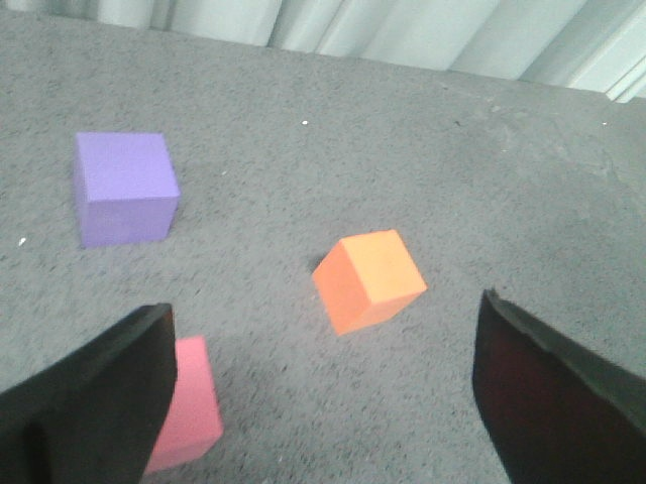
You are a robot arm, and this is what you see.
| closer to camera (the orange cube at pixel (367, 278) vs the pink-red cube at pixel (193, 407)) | The pink-red cube |
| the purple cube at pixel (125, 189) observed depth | 0.345 meters |
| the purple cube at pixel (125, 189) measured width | 0.075 meters |
